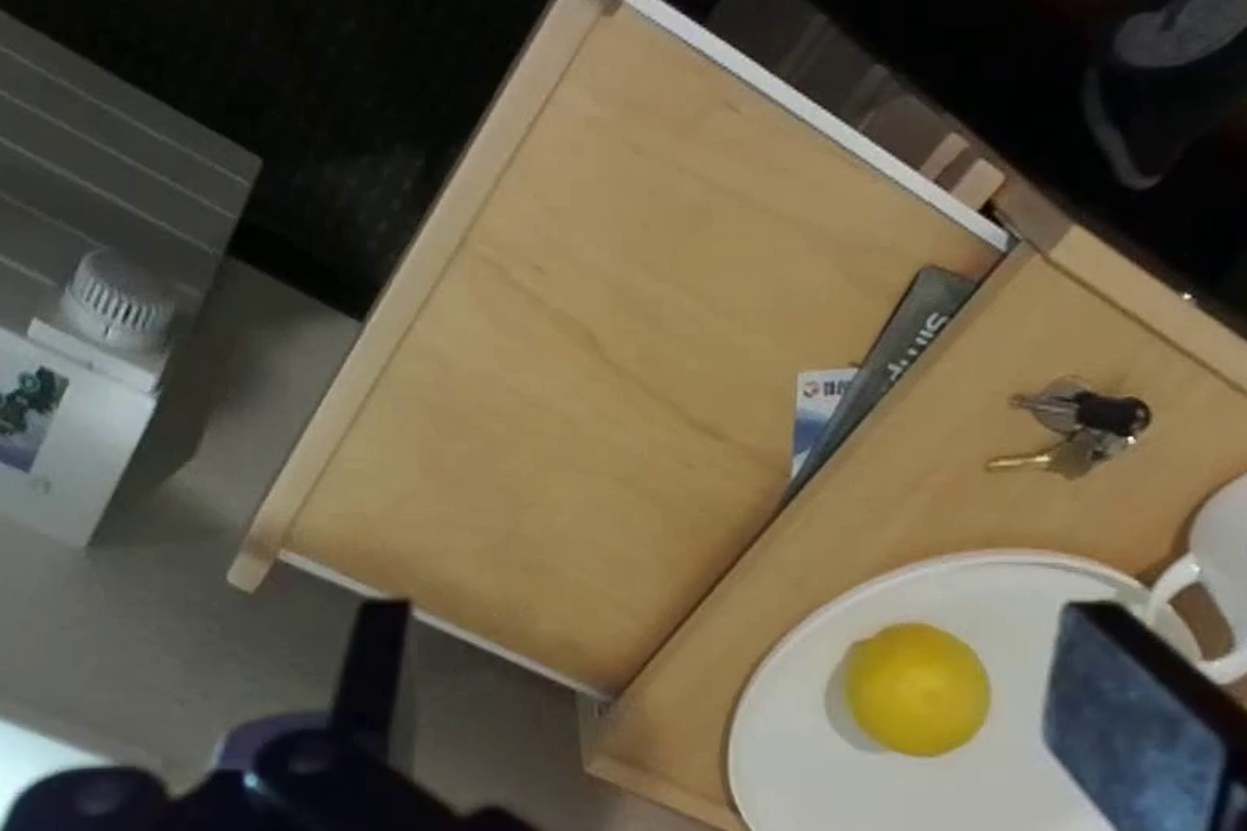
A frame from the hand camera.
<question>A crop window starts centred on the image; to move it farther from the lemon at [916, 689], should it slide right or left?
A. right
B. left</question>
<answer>B</answer>
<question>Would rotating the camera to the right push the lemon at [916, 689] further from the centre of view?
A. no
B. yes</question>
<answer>A</answer>
